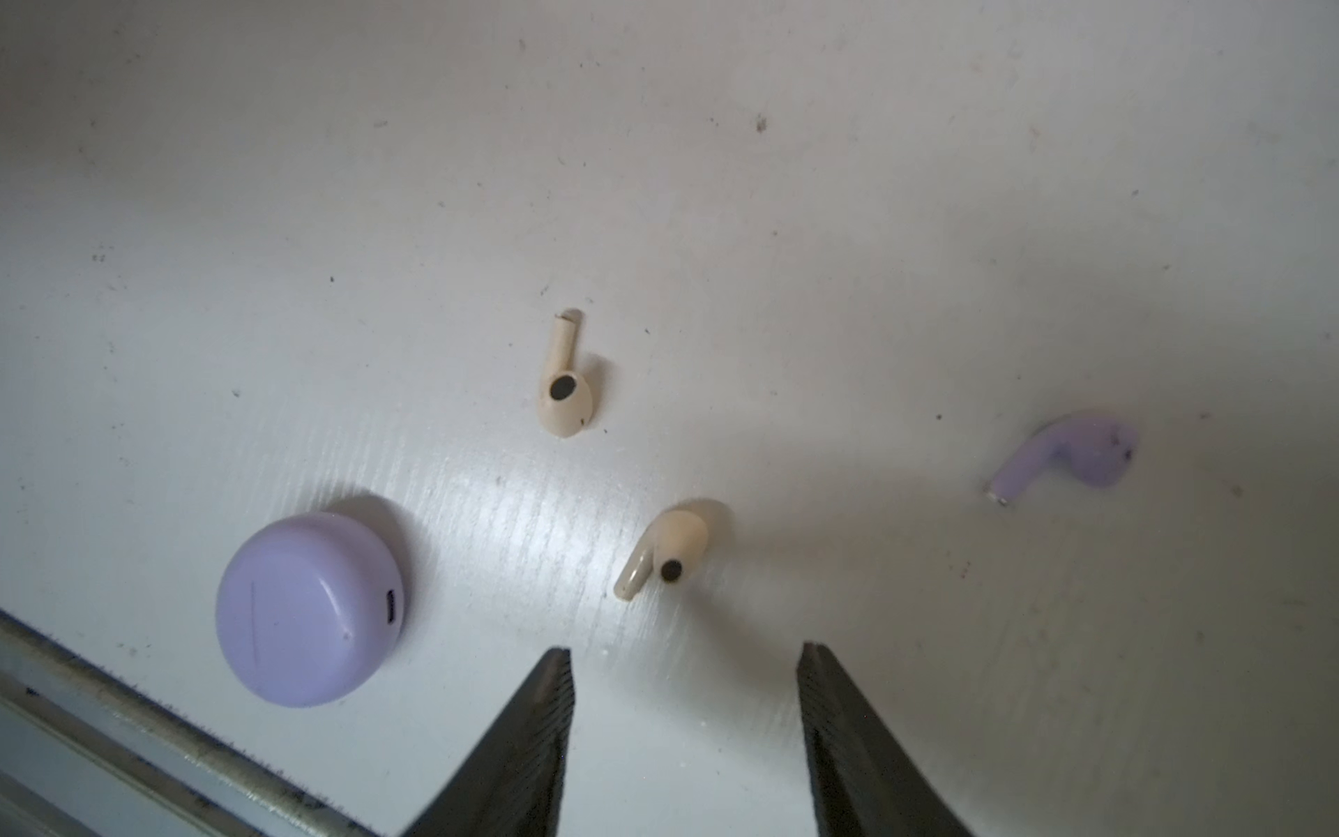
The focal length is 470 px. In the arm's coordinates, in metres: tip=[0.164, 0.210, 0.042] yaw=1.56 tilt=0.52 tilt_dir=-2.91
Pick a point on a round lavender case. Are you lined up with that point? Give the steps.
Round lavender case: at (309, 617)
Spot straight below the gripper: (698, 608)
Offset right in the picture ≈ -0.101 m
Offset up in the picture ≈ 0.000 m
Picture right, in the arm's axes = (cos(yaw), sin(yaw)) = (cos(1.56), sin(1.56)) = (0.011, 1.000)
Picture up, in the arm's axes = (-sin(yaw), cos(yaw)) = (-1.000, 0.011)
Move = offset right × picture right + offset up × picture up = -0.101 × (0.011, 1.000) + 0.000 × (-1.000, 0.011) = (-0.001, -0.101) m
Goal = tip + move = (0.164, 0.210) + (-0.001, -0.101) = (0.163, 0.109) m
Length of the move = √((-0.001)² + (-0.101)²) = 0.101 m
Lined up (within 0.02 m)? 0.101 ≥ 0.02, so no
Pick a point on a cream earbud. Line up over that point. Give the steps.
Cream earbud: at (671, 547)
Spot straight below the gripper: (698, 608)
Offset right in the picture ≈ -0.006 m
Offset up in the picture ≈ 0.017 m
Picture right, in the arm's axes = (cos(yaw), sin(yaw)) = (cos(1.56), sin(1.56)) = (0.011, 1.000)
Picture up, in the arm's axes = (-sin(yaw), cos(yaw)) = (-1.000, 0.011)
Move = offset right × picture right + offset up × picture up = -0.006 × (0.011, 1.000) + 0.017 × (-1.000, 0.011) = (-0.017, -0.006) m
Goal = tip + move = (0.164, 0.210) + (-0.017, -0.006) = (0.147, 0.204) m
Length of the move = √((-0.017)² + (-0.006)²) = 0.018 m
Lined up to begin with (within 0.02 m)? 0.018 < 0.02, so yes
